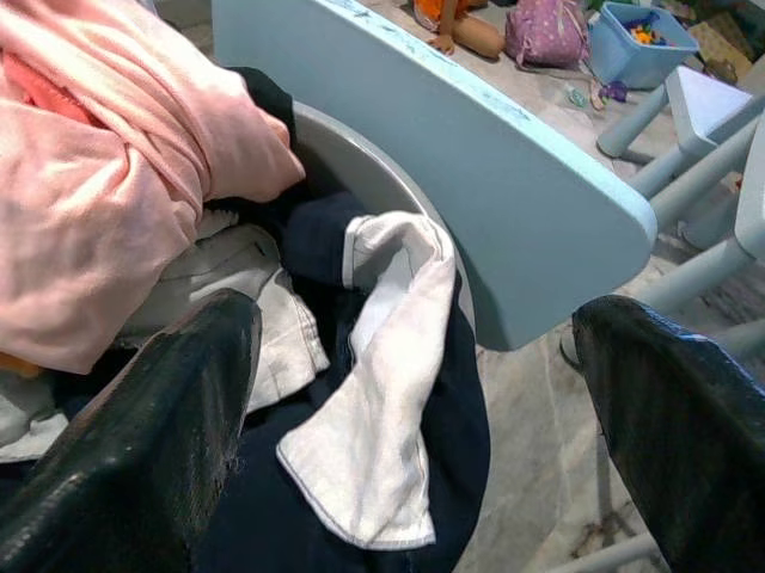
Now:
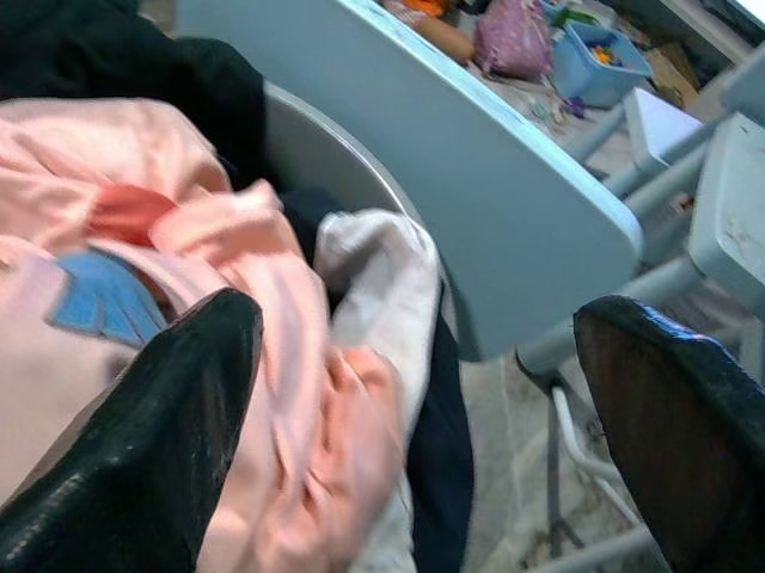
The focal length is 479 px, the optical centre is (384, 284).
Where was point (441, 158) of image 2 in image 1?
[457, 159]
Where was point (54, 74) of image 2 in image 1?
hidden
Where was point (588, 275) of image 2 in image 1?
[605, 262]
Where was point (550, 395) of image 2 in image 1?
hidden
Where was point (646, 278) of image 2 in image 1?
[691, 262]
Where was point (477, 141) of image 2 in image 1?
[490, 141]
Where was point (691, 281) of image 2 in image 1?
[740, 263]
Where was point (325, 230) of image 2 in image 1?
[351, 232]
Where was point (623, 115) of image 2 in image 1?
[665, 95]
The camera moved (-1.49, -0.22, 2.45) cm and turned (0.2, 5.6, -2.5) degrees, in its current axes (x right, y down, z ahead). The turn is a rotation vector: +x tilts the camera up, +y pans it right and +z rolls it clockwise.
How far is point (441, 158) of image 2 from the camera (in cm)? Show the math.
In image 1: (457, 159)
Lens distortion: small
Corrected for the turn = (457, 159) rotated by (-0.2, -5.6, 2.5) degrees = (415, 164)
Parallax in x = 415 - 441 = -26 px
Pixels from centre = 415 - 384 = 31 px
Depth = (focal length · move right - pixels from centre · move ahead) / parallax = (479 · (-1.49) - 31 · 2.45) / (-26) = (-713.71 - 75.95) / (-26) = -789.66 / (-26) = 30.4 cm
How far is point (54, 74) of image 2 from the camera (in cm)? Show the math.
In image 1: hidden, so can't triangulate
Estimated depth ≈ 24.4 cm
